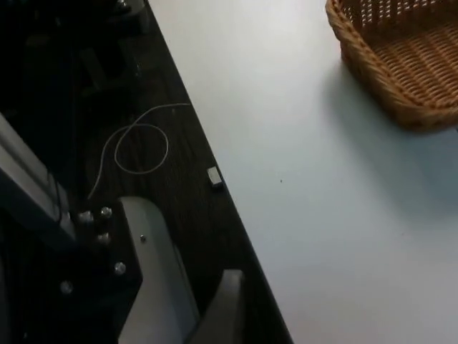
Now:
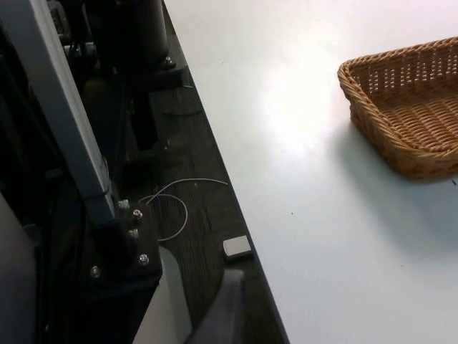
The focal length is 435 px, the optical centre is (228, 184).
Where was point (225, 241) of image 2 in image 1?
[209, 169]
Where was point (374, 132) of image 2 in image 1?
[370, 79]
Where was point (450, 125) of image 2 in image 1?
[455, 60]
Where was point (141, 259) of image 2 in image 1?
[116, 268]
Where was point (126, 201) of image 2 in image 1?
[88, 214]
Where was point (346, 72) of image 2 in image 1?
[336, 5]
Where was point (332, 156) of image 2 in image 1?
[322, 107]
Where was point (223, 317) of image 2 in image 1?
on the gripper
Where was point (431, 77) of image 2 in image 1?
[432, 1]
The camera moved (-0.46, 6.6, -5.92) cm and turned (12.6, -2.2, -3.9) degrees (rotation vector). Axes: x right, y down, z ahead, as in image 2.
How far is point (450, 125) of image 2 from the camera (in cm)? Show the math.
Match in image 1: (455, 60)
Lens distortion: small
Corrected for the turn = (455, 60) rotated by (-12.6, 2.2, 3.9) degrees = (473, 173)
Shift in y = 173 - 125 = 48 px
Pixels from centre = 173 - 184 = -11 px
Depth = (focal length * move down - pixels from centre * move ahead) / shift = (435 * 6.6 - (-11) * (-5.92)) / 48 = (2871 - 65.12) / 48 = 2805.88 / 48 = 58.5 cm
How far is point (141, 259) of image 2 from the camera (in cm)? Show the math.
Match in image 1: (116, 268)
Lens distortion: small
Corrected for the turn = (116, 268) rotated by (-12.6, 2.2, 3.9) degrees = (118, 364)
Shift in y = 364 - 259 = 105 px
Pixels from centre = 364 - 184 = 180 px
Depth = (focal length * move down - pixels from centre * move ahead) / shift = (435 * 6.6 - 180 * (-5.92)) / 105 = (2871 - (-1065.6)) / 105 = 3936.6 / 105 = 37.5 cm
